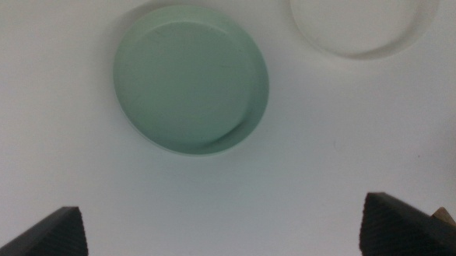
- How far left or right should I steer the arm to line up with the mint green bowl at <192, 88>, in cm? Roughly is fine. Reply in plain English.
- The left/right displacement of the mint green bowl at <192, 88> relative to the tool tip is 2cm to the left.
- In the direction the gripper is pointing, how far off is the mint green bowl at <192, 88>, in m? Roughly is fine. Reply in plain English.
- The mint green bowl at <192, 88> lies ahead of the gripper tips, along the gripper axis, by 0.33m.
